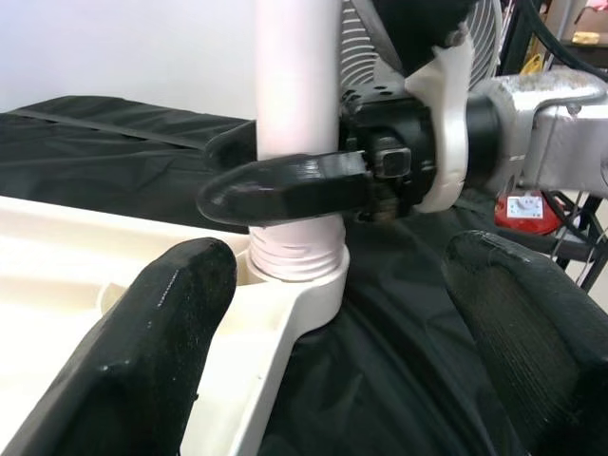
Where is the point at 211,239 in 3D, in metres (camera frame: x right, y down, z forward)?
(-0.026, 0.003, 0.102)

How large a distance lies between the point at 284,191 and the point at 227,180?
25 millimetres

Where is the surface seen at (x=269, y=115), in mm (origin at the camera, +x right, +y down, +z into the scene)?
(-17, -48, 165)

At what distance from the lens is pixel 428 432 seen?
15.9 centimetres

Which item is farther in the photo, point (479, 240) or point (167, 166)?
point (167, 166)

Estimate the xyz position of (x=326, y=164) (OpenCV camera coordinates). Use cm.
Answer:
(0.7, -2.5, 15.2)

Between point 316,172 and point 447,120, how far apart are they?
60mm

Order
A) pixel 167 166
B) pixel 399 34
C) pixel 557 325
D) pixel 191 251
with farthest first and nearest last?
pixel 167 166, pixel 399 34, pixel 191 251, pixel 557 325

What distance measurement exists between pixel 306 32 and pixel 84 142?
34.4 centimetres

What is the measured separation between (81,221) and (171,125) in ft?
0.901

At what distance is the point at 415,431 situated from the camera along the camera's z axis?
158mm

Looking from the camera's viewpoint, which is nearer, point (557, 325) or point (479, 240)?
point (557, 325)

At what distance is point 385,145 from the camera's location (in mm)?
157

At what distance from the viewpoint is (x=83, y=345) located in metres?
0.062

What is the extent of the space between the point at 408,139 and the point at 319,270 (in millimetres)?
76

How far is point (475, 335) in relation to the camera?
0.089m

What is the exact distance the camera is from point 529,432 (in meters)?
0.068

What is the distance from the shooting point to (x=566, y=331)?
60 millimetres

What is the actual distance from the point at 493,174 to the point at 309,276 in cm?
10.1

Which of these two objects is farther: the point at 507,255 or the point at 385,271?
the point at 385,271

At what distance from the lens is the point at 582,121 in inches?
6.48

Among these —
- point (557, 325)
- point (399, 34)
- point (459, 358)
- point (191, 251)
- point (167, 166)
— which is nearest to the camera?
point (557, 325)

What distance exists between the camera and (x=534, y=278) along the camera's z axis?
0.226 feet
